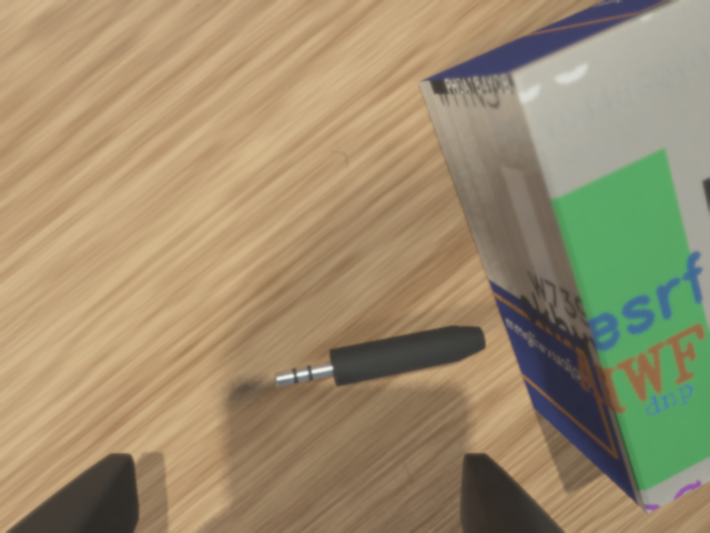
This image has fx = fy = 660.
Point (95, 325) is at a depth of fifteen centimetres.
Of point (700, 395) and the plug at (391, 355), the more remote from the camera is the plug at (391, 355).
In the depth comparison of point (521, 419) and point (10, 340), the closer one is point (10, 340).
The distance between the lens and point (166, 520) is sixteen centimetres.
